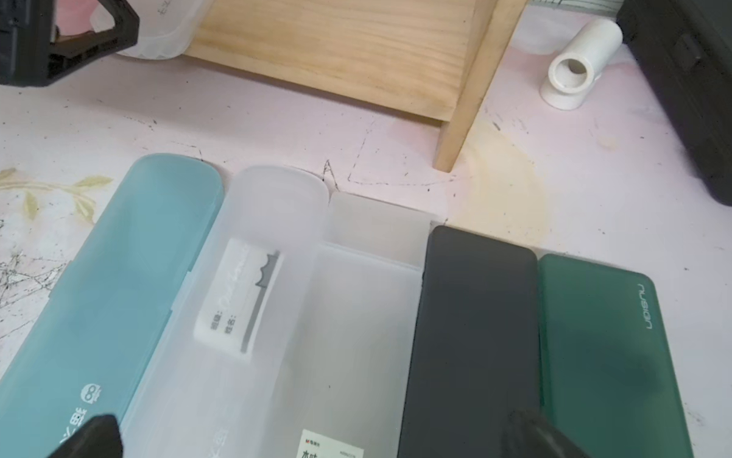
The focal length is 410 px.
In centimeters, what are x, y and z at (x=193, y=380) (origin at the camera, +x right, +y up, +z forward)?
(-10.1, -8.1, 23.1)

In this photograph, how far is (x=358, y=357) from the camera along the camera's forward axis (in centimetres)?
24.6

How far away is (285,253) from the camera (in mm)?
273

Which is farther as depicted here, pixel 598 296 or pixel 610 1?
pixel 610 1

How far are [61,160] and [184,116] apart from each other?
0.346ft

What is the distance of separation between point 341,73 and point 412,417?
214mm

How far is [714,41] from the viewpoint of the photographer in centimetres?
36.4

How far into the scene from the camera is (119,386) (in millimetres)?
220

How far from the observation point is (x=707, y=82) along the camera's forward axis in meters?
0.36

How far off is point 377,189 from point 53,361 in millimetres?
242

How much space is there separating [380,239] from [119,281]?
0.593 ft

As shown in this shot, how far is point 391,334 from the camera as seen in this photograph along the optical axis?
0.25 m

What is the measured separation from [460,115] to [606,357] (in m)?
0.16

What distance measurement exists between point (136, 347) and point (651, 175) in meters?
0.41

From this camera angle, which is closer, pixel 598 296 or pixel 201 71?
pixel 598 296

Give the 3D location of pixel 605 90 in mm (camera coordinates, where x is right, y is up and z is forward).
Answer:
(223, 124, 419)

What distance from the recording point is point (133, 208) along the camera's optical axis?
276mm

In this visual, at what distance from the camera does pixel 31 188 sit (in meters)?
0.29

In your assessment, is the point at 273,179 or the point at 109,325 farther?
the point at 273,179

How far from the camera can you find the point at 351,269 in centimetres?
26.9

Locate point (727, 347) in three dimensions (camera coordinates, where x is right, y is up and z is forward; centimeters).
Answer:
(22.8, -6.9, 30.6)

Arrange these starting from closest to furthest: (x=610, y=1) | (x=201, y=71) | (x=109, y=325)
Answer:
(x=109, y=325) < (x=201, y=71) < (x=610, y=1)

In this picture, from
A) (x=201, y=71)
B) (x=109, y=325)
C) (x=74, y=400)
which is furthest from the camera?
(x=201, y=71)
